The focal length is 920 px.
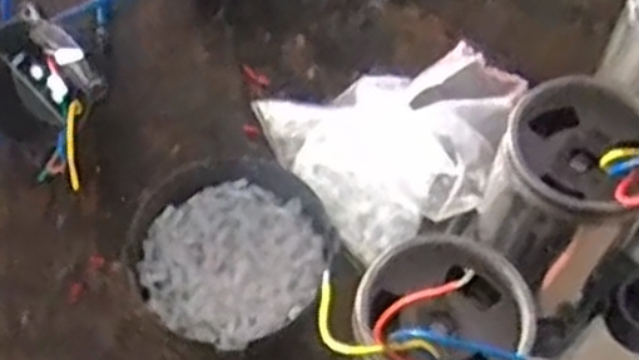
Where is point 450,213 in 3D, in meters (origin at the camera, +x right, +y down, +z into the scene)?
(0.087, 0.023, 0.629)

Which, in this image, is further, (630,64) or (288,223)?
(288,223)

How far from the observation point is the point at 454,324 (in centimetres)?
48.6

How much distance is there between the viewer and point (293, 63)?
761 mm

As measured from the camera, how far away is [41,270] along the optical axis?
0.666m

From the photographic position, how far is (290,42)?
77.1cm

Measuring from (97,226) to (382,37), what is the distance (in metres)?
0.287

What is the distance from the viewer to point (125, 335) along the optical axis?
63.7 cm

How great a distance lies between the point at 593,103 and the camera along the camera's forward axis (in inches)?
21.48

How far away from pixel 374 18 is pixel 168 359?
0.341m

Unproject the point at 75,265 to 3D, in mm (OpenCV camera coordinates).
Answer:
(-182, 63, 670)

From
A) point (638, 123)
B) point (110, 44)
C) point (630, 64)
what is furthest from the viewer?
point (110, 44)

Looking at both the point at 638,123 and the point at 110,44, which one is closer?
the point at 638,123

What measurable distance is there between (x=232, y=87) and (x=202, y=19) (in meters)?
0.072

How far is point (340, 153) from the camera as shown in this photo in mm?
645

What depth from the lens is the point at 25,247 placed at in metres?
0.672

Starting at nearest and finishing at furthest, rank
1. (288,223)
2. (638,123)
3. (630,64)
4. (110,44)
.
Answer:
(638,123) → (630,64) → (288,223) → (110,44)

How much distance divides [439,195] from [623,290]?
0.137 m

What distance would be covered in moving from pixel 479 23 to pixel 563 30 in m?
0.068

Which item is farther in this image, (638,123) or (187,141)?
(187,141)

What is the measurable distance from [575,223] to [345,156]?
18.3 centimetres

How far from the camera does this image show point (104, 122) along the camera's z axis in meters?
0.727

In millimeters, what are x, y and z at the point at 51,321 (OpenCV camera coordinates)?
(-195, 103, 649)
